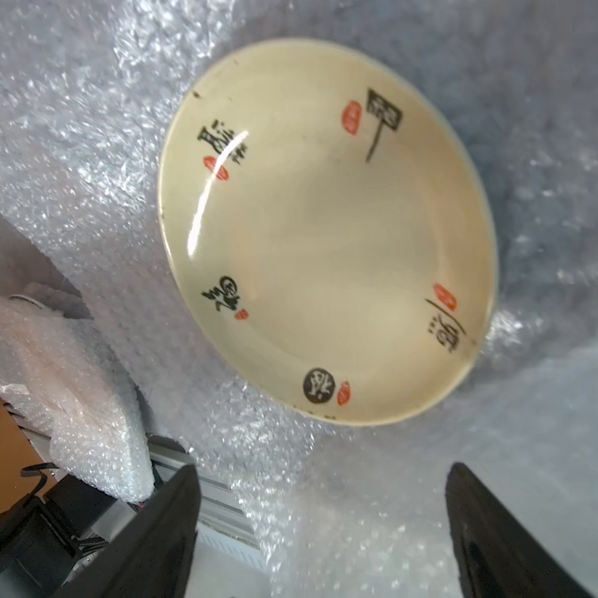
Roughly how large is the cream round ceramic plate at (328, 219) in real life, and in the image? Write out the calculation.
Real size ≈ 14.6 cm
Edges: (232, 54), (423, 409)
Size in pixels = √((423 − 232)² + (409 − 54)²) = 403 px
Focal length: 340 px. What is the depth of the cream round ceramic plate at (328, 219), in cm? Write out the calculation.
Depth = focal length × real size ÷ size in pixels = 340 × 14.6 ÷ 403 = 12.3 cm
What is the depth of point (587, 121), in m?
0.097
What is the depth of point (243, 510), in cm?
31.2
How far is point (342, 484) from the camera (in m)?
0.227
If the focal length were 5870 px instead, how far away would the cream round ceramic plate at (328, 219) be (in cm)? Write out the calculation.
Depth = focal length × real size ÷ size in pixels = 5870 × 14.6 ÷ 403 = 212.7 cm
